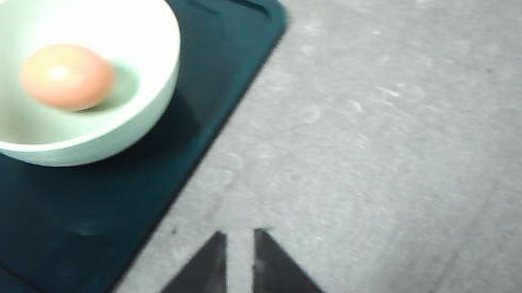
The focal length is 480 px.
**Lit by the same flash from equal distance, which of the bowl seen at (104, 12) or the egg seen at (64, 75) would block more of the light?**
The bowl

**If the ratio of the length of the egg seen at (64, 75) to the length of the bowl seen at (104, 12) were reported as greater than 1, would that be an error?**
Yes

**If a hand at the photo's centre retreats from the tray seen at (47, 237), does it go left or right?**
Right

